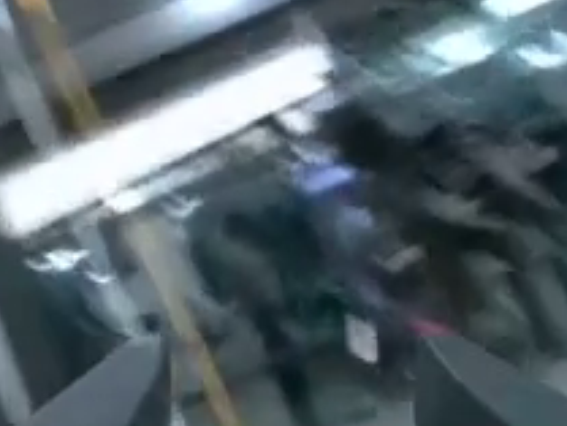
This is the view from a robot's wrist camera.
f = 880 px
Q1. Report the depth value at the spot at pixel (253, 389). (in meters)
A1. Looks like 3.707 meters.

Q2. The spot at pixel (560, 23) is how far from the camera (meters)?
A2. Somewhere near 3.712 meters.

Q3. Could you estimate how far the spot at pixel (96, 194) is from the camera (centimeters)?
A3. About 364.7 centimeters.

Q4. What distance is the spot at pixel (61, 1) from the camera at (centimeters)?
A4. The depth is 346.8 centimeters.

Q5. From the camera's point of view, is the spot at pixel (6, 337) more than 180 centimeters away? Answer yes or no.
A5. No

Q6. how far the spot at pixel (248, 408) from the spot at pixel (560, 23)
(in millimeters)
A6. 2059 millimeters or so.

